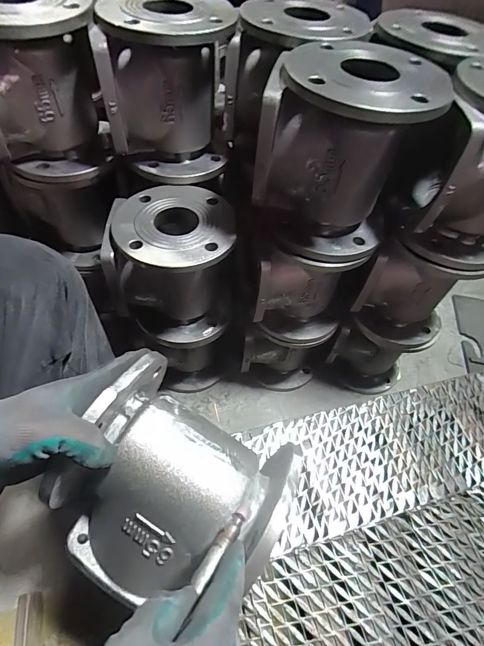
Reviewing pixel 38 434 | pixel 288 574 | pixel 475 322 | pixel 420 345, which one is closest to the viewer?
pixel 38 434

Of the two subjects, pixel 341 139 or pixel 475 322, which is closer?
pixel 341 139

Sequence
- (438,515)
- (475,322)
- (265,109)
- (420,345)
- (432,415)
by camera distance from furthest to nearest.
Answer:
1. (475,322)
2. (420,345)
3. (432,415)
4. (438,515)
5. (265,109)

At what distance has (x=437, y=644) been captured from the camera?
41.4cm

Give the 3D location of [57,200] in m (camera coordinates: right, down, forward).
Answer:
(-0.325, -0.216, 0.636)

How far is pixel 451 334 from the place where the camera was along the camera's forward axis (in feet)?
2.984

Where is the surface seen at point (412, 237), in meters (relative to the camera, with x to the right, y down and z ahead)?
(0.241, -0.121, 0.511)

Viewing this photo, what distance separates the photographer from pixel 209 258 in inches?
18.58

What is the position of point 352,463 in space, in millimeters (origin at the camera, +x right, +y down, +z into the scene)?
(162, 205, 525)

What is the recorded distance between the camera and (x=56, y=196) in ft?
2.072

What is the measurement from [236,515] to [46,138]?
555 millimetres

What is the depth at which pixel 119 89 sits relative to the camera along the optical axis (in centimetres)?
46.8

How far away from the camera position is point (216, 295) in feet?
2.108

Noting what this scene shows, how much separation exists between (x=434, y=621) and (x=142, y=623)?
39.8 centimetres

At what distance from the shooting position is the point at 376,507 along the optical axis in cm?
49.4

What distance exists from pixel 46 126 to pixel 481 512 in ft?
2.646

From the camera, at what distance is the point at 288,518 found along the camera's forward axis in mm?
476

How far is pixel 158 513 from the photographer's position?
32.5 cm

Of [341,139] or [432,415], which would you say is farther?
[432,415]

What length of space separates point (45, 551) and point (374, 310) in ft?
2.287

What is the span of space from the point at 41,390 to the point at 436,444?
21.51 inches

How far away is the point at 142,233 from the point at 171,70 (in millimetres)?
206

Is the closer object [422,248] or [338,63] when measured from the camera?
[338,63]
